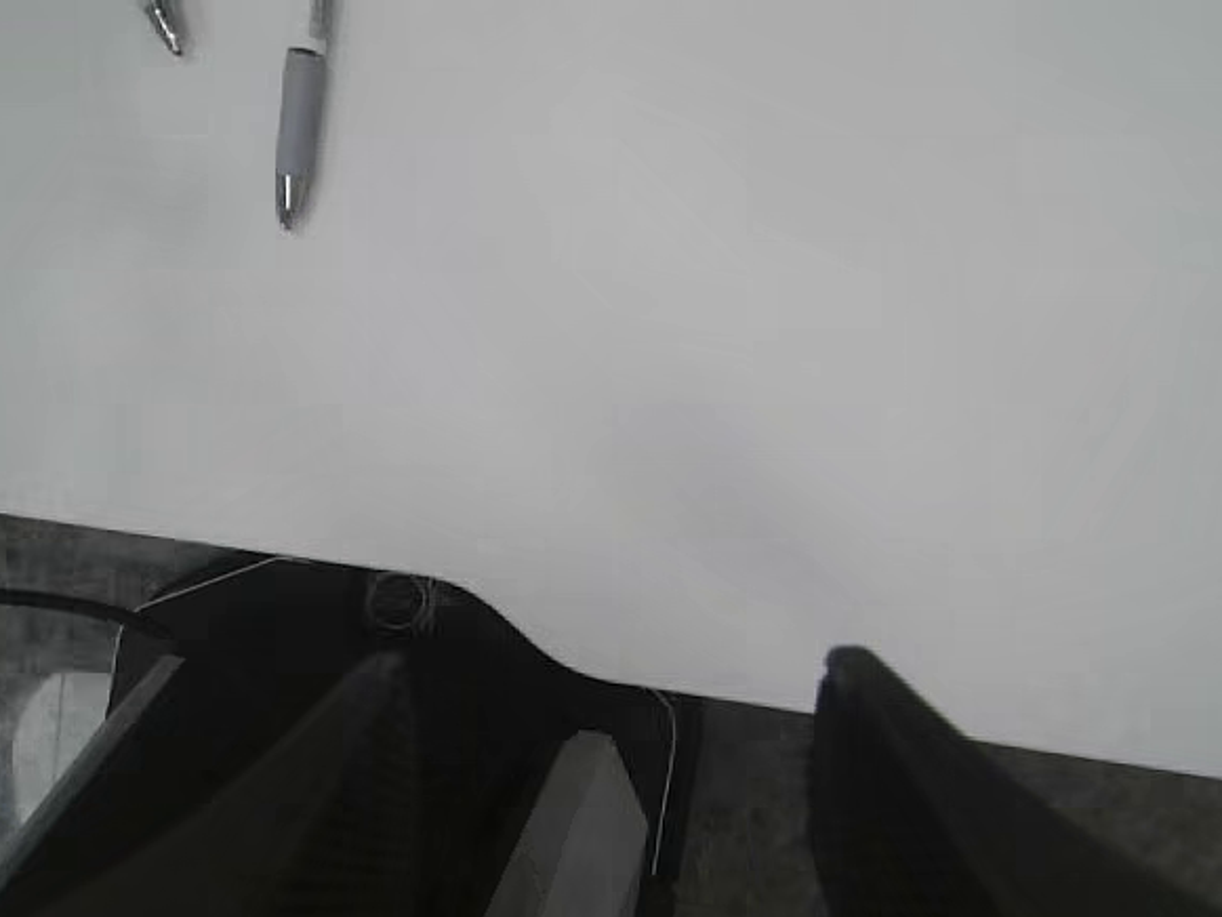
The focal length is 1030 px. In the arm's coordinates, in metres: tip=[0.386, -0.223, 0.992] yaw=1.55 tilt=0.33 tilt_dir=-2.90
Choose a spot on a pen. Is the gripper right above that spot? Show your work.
Pen: at (306, 62)
Where the gripper would land: (652, 474)
Error right in the picture ≈ -0.109 m
Error up in the picture ≈ 0.130 m
Picture right, in the arm's axes = (cos(yaw), sin(yaw)) = (cos(1.55), sin(1.55)) = (0.021, 1.000)
Picture up, in the arm's axes = (-sin(yaw), cos(yaw)) = (-1.000, 0.021)
Move = error right * picture right + error up * picture up = -0.109 * (0.021, 1.000) + 0.130 * (-1.000, 0.021) = (-0.132, -0.106) m
Goal = tip + move = (0.386, -0.223) + (-0.132, -0.106) = (0.254, -0.329) m
Length of the move = sqrt((-0.132)^2 + (-0.106)^2) = 0.169 m
Lined up (within 0.02 m)? 0.169 >= 0.02, so no
